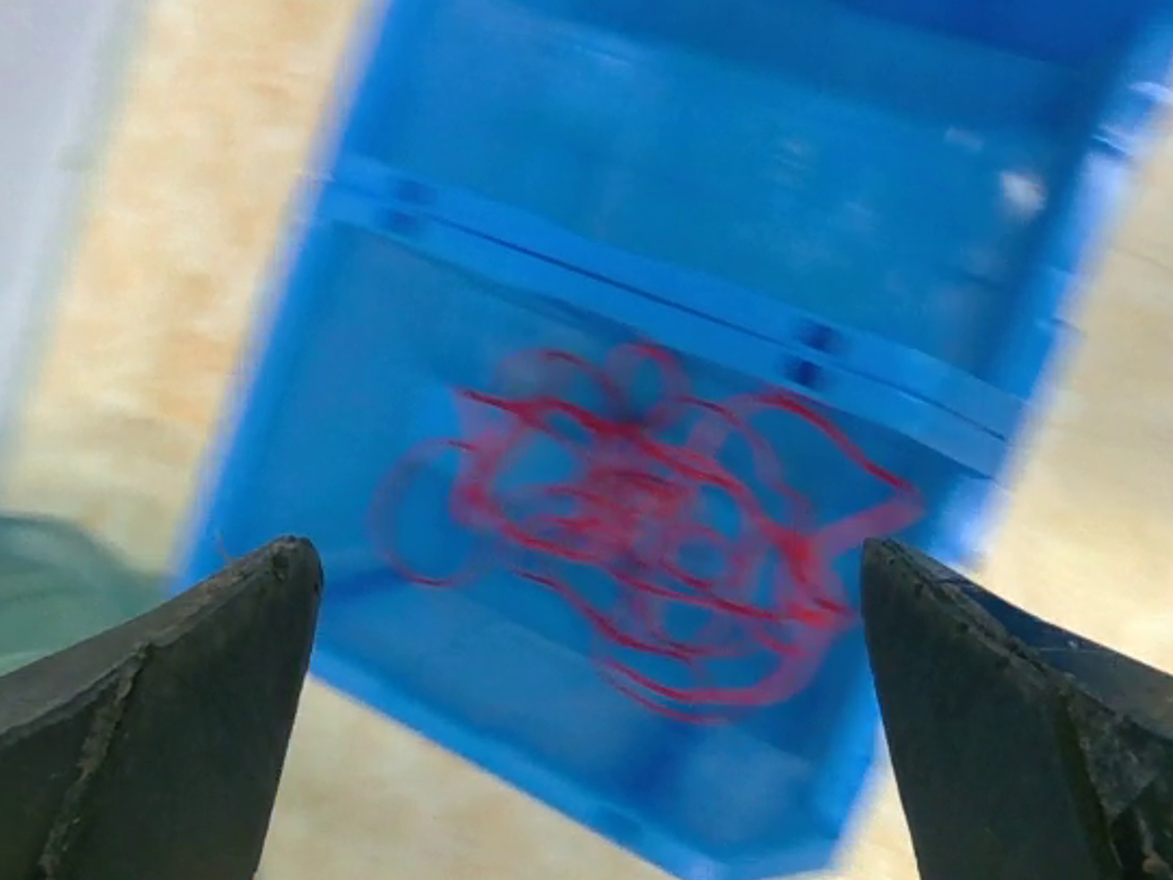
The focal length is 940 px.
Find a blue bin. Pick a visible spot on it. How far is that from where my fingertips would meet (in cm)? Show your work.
Where the fingertips would meet: at (585, 566), depth ≈ 14.9 cm
Blue bin: at (740, 141), depth ≈ 37.5 cm
Forward = object depth - fingertip depth = 37.5 - 14.9 = 22.6 cm
Right of the fingertips ≈ 6.2 cm
Down from the fingertips ≈ -14.1 cm
Straight-line distance = √(forward² + right² + down²) = √(22.6² + 6.2² + (-14.1)²) = 27.3 cm
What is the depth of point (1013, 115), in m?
0.344
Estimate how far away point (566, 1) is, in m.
0.380
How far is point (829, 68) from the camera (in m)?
0.365
